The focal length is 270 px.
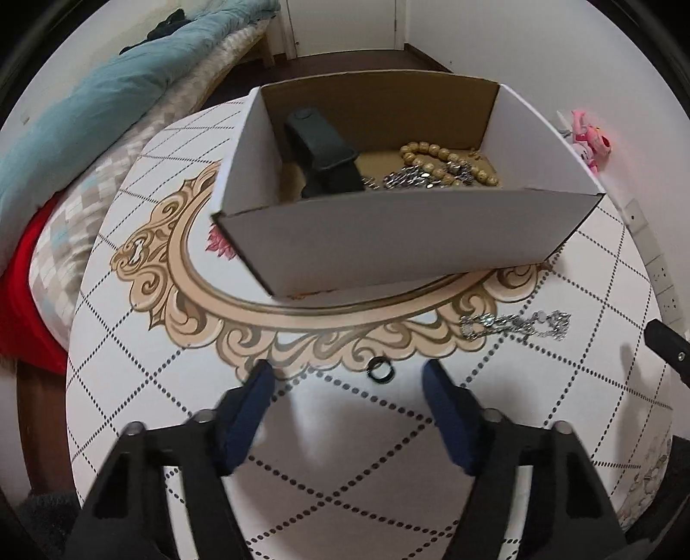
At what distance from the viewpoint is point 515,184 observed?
0.499ft

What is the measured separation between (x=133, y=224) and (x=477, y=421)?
0.284m

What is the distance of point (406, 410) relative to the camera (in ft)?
0.377

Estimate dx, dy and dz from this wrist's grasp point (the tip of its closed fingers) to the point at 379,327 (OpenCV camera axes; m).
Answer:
(0.016, -0.017, 0.002)

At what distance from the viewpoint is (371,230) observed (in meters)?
0.096

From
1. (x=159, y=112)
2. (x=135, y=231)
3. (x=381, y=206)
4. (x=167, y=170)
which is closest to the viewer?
(x=381, y=206)

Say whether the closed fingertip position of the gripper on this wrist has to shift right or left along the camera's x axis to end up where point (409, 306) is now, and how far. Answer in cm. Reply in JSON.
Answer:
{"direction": "right", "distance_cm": 3.2}

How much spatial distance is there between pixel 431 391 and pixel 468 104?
19.4 cm

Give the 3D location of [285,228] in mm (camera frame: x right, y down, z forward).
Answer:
(-22, -22, 89)

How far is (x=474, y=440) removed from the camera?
65mm

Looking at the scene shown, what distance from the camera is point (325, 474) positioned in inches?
4.10

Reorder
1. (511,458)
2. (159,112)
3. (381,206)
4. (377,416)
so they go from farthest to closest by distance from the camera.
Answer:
(159,112)
(377,416)
(381,206)
(511,458)

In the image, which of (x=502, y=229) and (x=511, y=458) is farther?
(x=502, y=229)

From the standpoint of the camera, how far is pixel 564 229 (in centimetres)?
10.5

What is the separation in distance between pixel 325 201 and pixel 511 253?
10.7 cm

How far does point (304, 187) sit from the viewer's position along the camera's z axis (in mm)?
160

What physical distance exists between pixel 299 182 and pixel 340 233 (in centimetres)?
10.0

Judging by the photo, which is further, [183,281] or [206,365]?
[183,281]

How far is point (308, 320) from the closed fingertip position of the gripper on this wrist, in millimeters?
29

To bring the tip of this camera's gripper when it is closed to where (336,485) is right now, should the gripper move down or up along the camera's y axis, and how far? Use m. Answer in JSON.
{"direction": "down", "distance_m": 0.057}

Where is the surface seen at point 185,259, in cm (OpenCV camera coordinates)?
(-11.2, -2.3, 15.7)

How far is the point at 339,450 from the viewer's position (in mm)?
109

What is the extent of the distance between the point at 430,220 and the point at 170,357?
157 millimetres

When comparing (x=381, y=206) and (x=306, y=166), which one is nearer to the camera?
(x=381, y=206)

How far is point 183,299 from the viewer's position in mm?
145

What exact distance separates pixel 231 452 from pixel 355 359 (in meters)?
0.076

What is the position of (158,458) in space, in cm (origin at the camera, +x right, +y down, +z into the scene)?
(-5.9, 5.2, 5.4)
